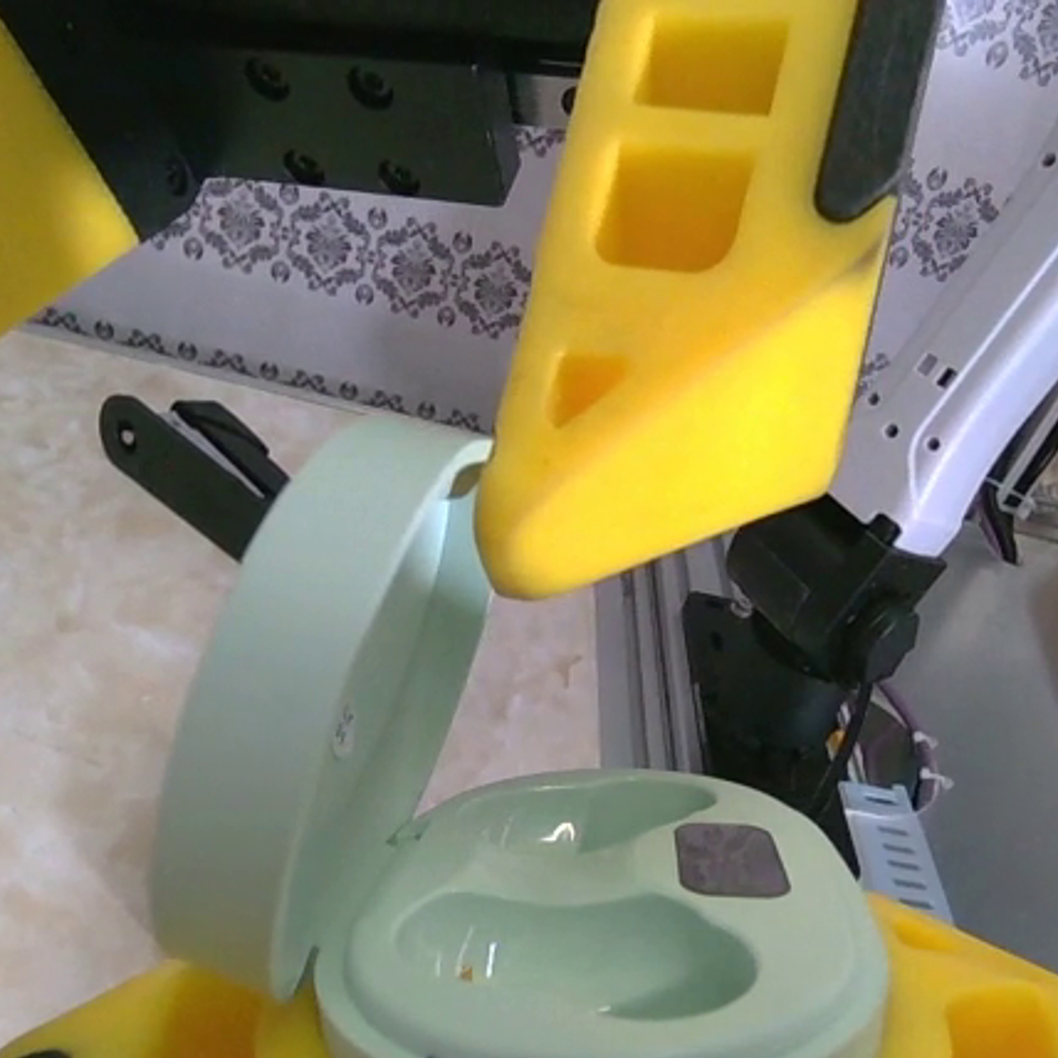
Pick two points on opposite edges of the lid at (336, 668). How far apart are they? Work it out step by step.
Real span ≈ 4.4 cm
Opposite edges: (215, 966), (435, 426)
Apparent span = √((435 − 215)² + (966 − 426)²) = 583 px
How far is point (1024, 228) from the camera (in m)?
0.37
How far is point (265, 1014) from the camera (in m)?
0.07
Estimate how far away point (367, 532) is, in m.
0.07
